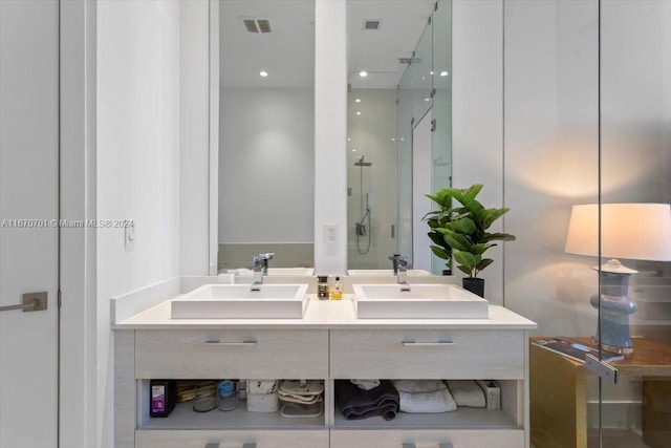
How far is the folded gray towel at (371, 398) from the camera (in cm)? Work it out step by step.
Endpoints: (335, 399), (399, 400)
Real size ≈ 25.3 cm
Apparent size = √((399 - 335)² + (400 - 399)²) = 64 px
Focal length ≈ 350 px
Depth = focal length · real size / apparent size = 350 · 25.3 / 64 = 138.4 cm
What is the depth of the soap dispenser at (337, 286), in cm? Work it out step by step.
Endpoints: (336, 276), (336, 300)
Real size ≈ 12.3 cm
Apparent size = 300 - 276 = 24 px
Depth = focal length · real size / apparent size = 350 · 12.3 / 24 = 179.4 cm
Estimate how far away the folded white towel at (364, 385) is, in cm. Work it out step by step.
Endpoints: (350, 382), (380, 383)
Real size ≈ 12.4 cm
Apparent size = √((380 - 350)² + (383 - 382)²) = 30 px
Depth = focal length · real size / apparent size = 350 · 12.4 / 30 = 144.7 cm
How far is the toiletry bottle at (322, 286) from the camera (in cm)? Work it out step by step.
Endpoints: (323, 275), (323, 299)
Real size ≈ 12.4 cm
Apparent size = 299 - 275 = 24 px
Depth = focal length · real size / apparent size = 350 · 12.4 / 24 = 180.8 cm
